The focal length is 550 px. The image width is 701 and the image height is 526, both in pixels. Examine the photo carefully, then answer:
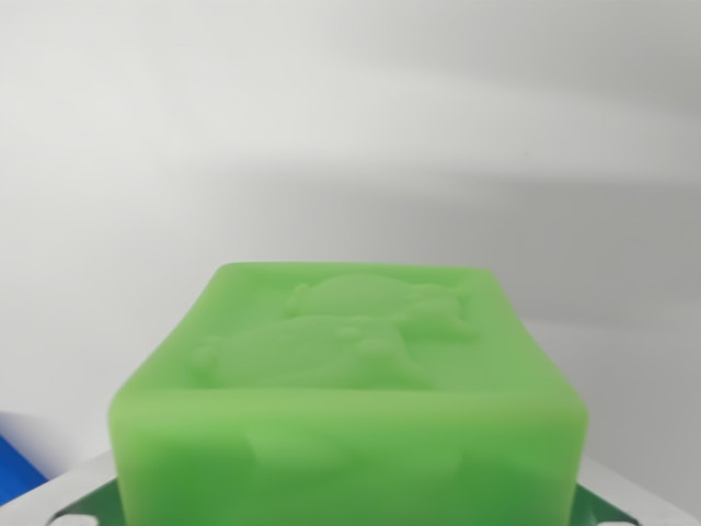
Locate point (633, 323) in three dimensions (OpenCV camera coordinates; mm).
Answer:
(115, 25, 233)

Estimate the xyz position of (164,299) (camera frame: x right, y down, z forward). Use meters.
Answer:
(-0.081, 0.014, 0.232)

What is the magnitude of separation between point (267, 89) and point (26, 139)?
0.311 ft

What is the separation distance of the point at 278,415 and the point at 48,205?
0.196 meters

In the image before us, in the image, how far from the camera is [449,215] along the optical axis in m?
0.220

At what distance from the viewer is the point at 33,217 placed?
0.729ft

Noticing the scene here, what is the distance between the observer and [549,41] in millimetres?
202

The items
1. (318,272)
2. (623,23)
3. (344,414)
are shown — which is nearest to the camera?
(344,414)

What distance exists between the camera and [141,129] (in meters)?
0.212

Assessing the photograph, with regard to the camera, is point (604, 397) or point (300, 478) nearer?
point (300, 478)

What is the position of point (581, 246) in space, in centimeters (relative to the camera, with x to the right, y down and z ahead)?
(8.9, -0.8, 22.4)

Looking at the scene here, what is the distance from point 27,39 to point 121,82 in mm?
36

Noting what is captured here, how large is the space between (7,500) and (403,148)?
0.732 feet

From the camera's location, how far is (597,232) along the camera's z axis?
0.729ft

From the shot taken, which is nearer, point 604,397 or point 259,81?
point 259,81

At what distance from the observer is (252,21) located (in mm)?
201

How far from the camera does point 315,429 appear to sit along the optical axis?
6.7cm

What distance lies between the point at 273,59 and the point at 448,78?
0.213ft

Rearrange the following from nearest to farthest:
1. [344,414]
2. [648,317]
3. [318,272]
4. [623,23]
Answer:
[344,414] < [318,272] < [623,23] < [648,317]

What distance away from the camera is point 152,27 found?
20.1 cm

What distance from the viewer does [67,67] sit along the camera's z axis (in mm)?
205

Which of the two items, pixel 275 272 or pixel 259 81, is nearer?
pixel 275 272
